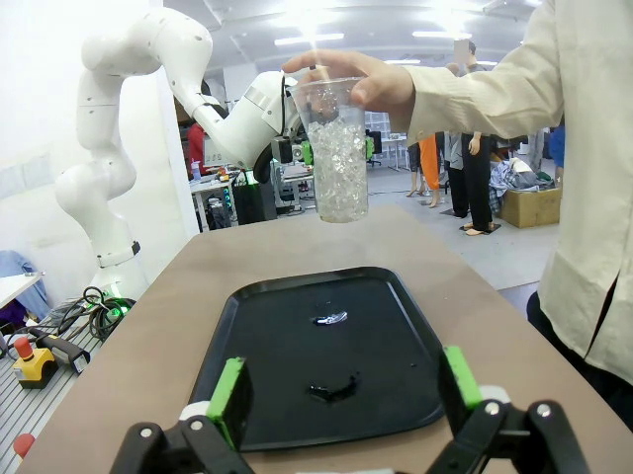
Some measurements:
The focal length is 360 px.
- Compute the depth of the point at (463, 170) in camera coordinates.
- approximately 11.3 feet
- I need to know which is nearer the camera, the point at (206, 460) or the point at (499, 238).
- the point at (206, 460)
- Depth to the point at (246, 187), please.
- approximately 9.5 feet
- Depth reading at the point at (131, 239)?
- approximately 2.8 feet
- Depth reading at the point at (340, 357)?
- approximately 1.2 feet
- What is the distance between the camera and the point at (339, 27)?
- approximately 13.8 feet
